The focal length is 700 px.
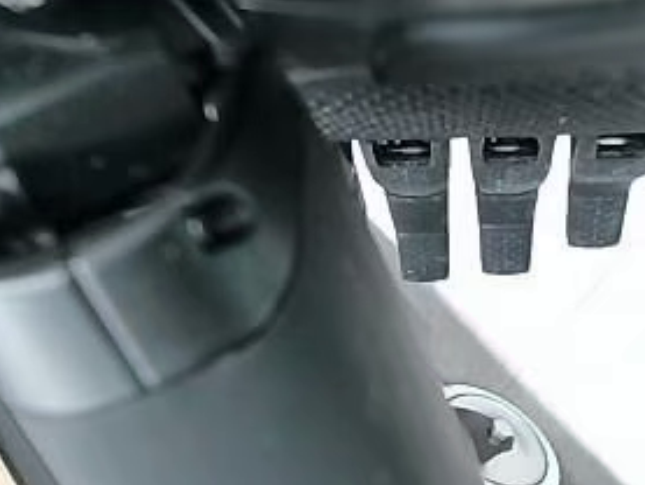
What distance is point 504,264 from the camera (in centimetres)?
17.9

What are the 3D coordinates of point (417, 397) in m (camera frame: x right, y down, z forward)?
(0.010, 0.016, 0.072)

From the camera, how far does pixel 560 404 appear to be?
596 millimetres

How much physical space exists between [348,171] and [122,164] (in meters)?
0.021

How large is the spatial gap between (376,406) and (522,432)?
23.27 inches

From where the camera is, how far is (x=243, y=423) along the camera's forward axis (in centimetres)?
6.1

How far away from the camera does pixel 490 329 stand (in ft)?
2.101

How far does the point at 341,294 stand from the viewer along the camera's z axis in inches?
2.52

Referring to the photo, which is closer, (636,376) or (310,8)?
(310,8)

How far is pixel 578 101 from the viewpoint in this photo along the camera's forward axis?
0.078 m

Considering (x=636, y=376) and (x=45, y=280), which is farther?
(x=636, y=376)

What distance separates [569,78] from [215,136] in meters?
0.036

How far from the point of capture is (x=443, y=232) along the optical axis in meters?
0.162

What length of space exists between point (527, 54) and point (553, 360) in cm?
57.9

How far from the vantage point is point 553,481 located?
0.579 meters

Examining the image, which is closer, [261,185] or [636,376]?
[261,185]

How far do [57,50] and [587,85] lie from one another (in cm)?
4.9

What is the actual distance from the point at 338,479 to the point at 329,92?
39 mm

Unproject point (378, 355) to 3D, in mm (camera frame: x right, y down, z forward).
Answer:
(5, 11, 67)

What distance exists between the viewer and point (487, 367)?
0.643m

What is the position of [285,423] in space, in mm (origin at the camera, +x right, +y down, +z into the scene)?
(-3, 16, 62)
